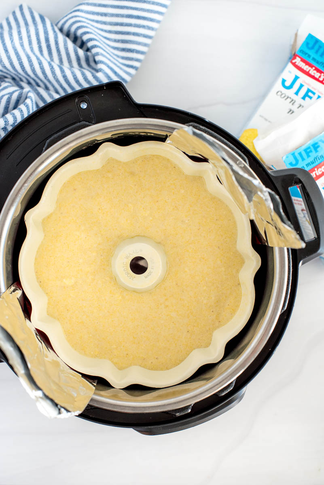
Query: Depth-wise, which is further back, the spot at pixel [276, 364] or the cream colored bundt pan at [56, 325]?
Result: The spot at pixel [276, 364], I'd say.
Query: What's the distance from my viewpoint to the spot at pixel [1, 354] in cm?
Result: About 42.2 centimetres from the camera.
Query: depth from camera for the foil strip at [241, 187]
I need it in cm.
Result: Looks like 42.2 centimetres.
Query: What is the distance between the camera and the spot at pixel [67, 376] in cm?
Result: I'd estimate 44.9 centimetres.
Query: Say the depth of the spot at pixel [254, 302]. I need it in cm.
Result: About 47.0 centimetres from the camera.
Query: Please determine how far apart the cream colored bundt pan at [56, 325] and the foil strip at [241, 187] are. I need it in cm.
Result: Around 19.9 centimetres.
